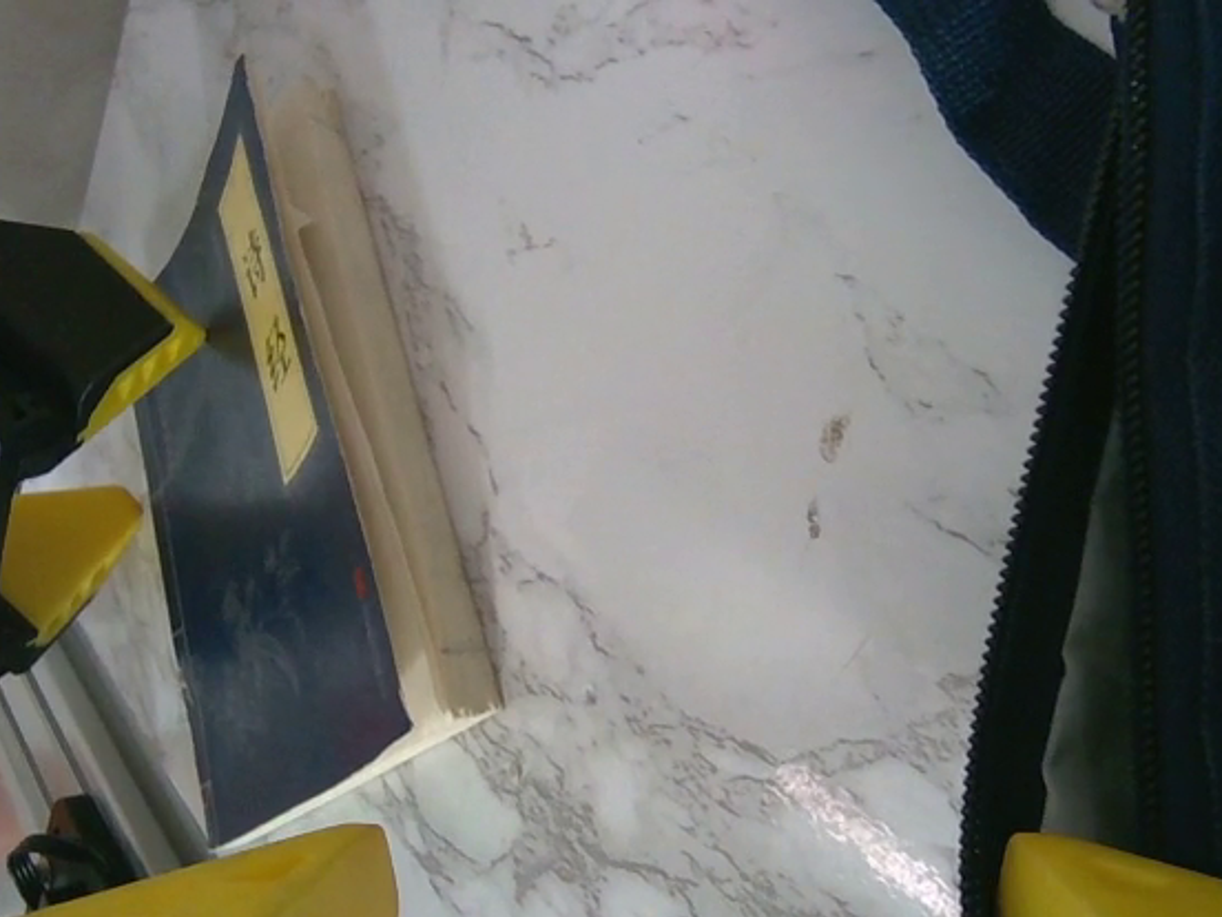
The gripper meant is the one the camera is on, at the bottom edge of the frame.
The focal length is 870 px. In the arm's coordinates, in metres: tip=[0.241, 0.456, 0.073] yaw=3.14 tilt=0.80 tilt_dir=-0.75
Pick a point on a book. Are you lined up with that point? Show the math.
Book: at (326, 630)
Going straight down, the gripper lands at: (915, 789)
Offset right in the image ≈ -0.142 m
Offset up in the image ≈ 0.024 m
Image right, in the arm's axes = (cos(yaw), sin(yaw)) = (cos(3.14), sin(3.14)) = (-1.000, 0.002)
Image up, in the arm's axes = (-sin(yaw), cos(yaw)) = (-0.002, -1.000)
Move = offset right · image right + offset up · image up = -0.142 · (-1.000, 0.002) + 0.024 · (-0.002, -1.000) = (0.142, -0.024) m
Target = tip + move = (0.241, 0.456) + (0.142, -0.024) = (0.383, 0.432) m
Length of the move = √(0.142² + (-0.024)²) = 0.144 m
Lined up (within 0.02 m)? 0.144 ≥ 0.02, so no
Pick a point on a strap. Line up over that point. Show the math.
Strap: at (1019, 87)
Going straight down, the gripper lands at: (915, 789)
Offset right in the image ≈ 0.022 m
Offset up in the image ≈ 0.104 m
Image right, in the arm's axes = (cos(yaw), sin(yaw)) = (cos(3.14), sin(3.14)) = (-1.000, 0.002)
Image up, in the arm's axes = (-sin(yaw), cos(yaw)) = (-0.002, -1.000)
Move = offset right · image right + offset up · image up = 0.022 · (-1.000, 0.002) + 0.104 · (-0.002, -1.000) = (-0.022, -0.104) m
Target = tip + move = (0.241, 0.456) + (-0.022, -0.104) = (0.219, 0.352) m
Length of the move = √((-0.022)² + (-0.104)²) = 0.106 m
Lined up to begin with (within 0.02 m)? 0.106 ≥ 0.02, so no
